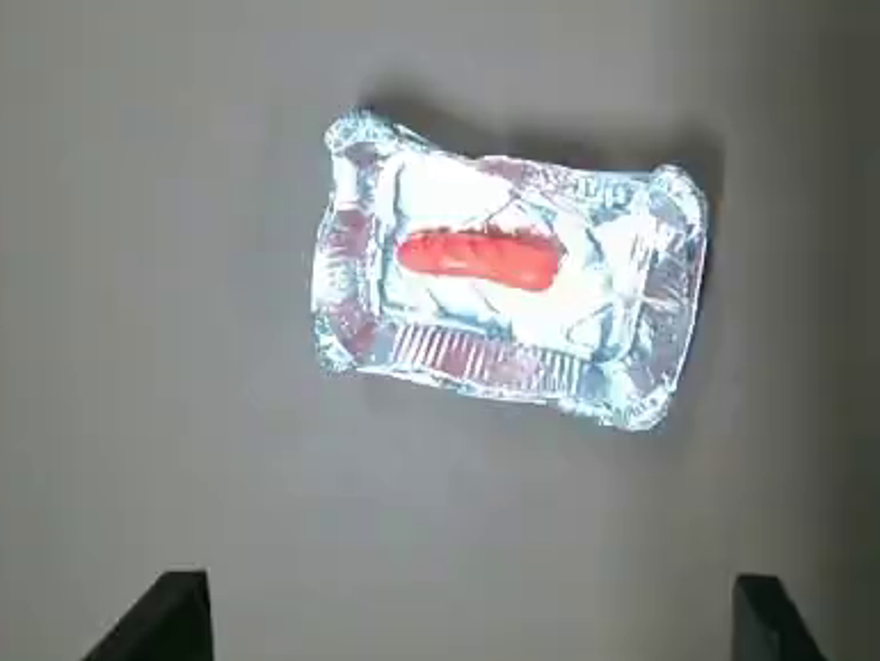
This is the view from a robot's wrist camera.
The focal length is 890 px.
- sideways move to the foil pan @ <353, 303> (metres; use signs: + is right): -0.10
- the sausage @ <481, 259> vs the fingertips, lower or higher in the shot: higher
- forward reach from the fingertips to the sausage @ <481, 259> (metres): 0.38
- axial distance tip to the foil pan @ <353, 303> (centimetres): 37
